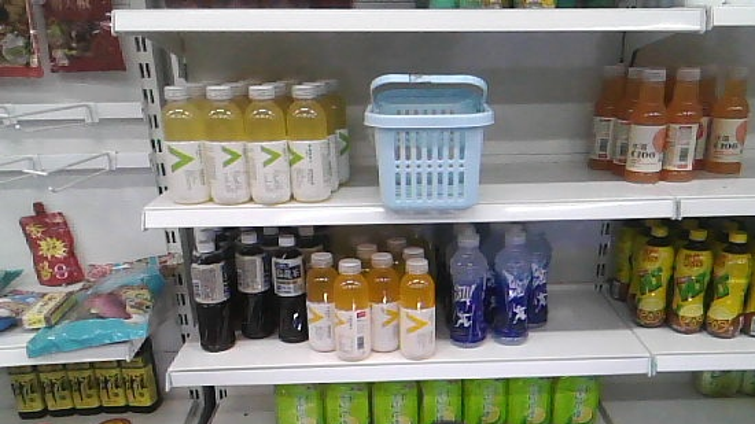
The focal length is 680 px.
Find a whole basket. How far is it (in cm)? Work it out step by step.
Pixel: (428, 170)
Endpoints: (374, 142), (482, 142)
Size in the image = 482 - 374 = 108 px
Real size ≈ 16.5 cm
Depth = focal length × real size / size in the image = 680 × 16.5 / 108 = 103.9 cm
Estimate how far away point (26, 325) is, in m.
1.22
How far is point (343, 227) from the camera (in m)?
1.35
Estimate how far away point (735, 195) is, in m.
1.16
